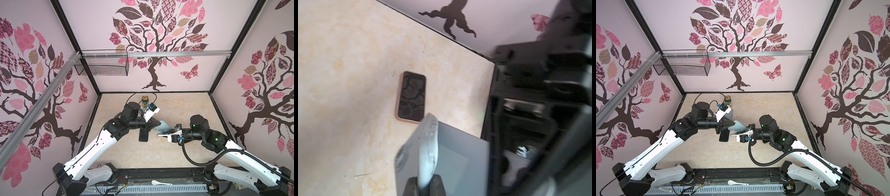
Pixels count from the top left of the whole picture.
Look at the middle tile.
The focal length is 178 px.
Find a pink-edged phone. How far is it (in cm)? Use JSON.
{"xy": [412, 97], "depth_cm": 48.1}
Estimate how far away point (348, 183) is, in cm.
34.5
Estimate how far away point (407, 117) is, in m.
0.446
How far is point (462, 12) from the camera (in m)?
0.670
